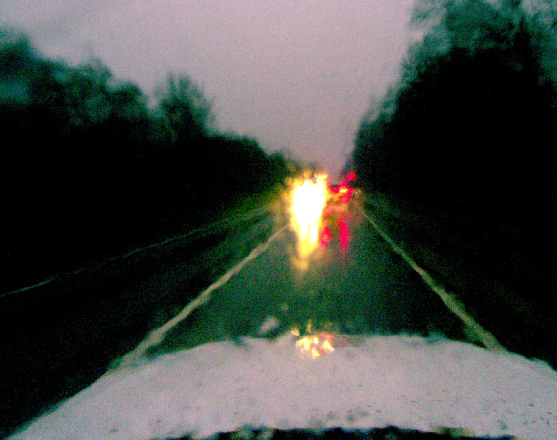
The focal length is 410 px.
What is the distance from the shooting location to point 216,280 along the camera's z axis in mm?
6725

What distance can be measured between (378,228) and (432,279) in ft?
23.2

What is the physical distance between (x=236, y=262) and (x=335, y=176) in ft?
47.1

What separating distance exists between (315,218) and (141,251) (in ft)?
39.0

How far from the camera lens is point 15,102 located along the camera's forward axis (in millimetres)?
19366

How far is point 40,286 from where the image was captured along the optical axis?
7.79 metres

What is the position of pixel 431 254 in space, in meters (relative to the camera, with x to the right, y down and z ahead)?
(3.39, 0.76, 8.65)

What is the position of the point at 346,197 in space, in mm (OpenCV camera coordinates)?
(3697, -1205, 21289)

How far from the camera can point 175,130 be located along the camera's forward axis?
116 feet

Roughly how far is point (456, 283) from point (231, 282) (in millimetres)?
3660

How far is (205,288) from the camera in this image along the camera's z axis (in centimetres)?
650

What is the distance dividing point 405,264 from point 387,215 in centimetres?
1087

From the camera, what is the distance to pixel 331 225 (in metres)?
21.5

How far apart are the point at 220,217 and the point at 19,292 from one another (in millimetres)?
14360

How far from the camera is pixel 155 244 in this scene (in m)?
12.4

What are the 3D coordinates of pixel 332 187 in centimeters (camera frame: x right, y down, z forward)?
(300, -170, 2139)

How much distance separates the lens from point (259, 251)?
32.1 ft

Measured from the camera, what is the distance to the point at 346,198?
839 inches
